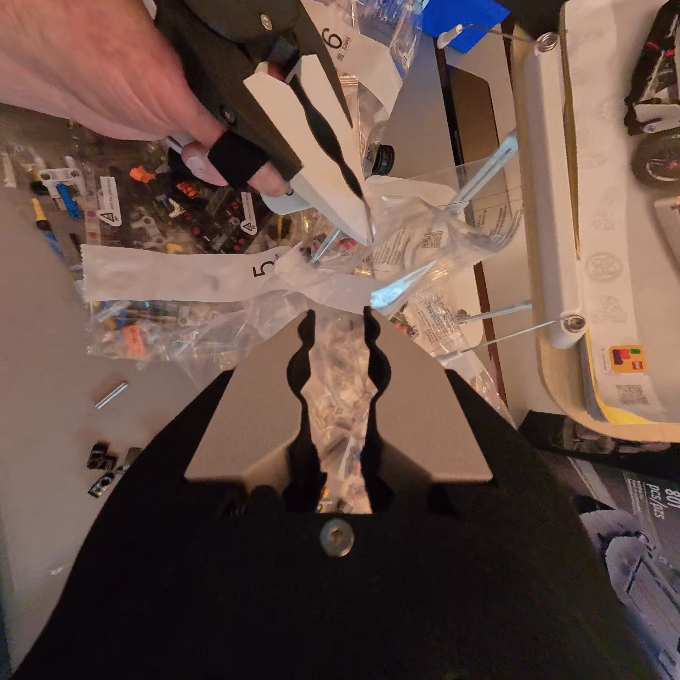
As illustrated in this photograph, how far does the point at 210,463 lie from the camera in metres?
0.07

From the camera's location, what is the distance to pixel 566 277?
180 mm

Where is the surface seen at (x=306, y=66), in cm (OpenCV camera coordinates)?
(-1.7, -14.5, 15.1)

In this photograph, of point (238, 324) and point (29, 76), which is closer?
point (29, 76)

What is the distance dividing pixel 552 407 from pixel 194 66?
578mm

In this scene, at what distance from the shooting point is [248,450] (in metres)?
0.07

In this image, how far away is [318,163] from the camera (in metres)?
0.15

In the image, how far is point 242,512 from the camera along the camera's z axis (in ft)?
0.21

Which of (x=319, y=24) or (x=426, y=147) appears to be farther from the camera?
(x=426, y=147)

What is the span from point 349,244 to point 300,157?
0.08 meters

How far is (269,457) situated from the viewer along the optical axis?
66mm

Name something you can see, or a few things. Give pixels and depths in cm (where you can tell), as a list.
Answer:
- booklet (603,220): 18.1 cm
- white strip (176,274): 21.6 cm
- clear plastic bag (404,235)
- small grey rod (111,395): 21.1 cm
- table (37,368): 19.6 cm

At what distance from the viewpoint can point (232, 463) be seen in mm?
65

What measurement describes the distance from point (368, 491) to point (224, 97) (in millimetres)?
312

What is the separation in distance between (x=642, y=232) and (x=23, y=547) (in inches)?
17.31

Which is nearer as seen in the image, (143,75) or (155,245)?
(143,75)

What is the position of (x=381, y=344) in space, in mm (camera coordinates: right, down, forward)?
(16, 2, 106)

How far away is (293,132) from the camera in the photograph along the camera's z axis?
141mm
